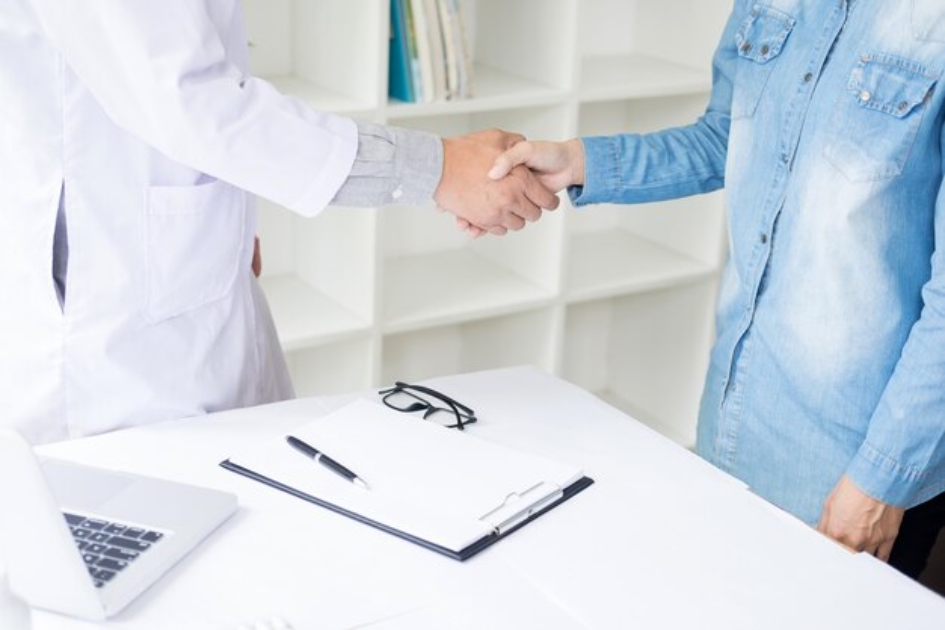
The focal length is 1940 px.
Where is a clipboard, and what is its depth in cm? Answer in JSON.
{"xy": [429, 503], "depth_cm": 178.8}
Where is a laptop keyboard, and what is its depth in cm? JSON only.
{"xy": [109, 546], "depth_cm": 169.2}
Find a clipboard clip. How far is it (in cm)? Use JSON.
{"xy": [521, 506], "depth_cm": 178.8}
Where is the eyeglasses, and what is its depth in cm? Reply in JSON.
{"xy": [427, 405], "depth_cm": 199.9}
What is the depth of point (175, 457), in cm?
187.9
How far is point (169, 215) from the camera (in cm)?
193.3
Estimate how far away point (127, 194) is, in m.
1.915
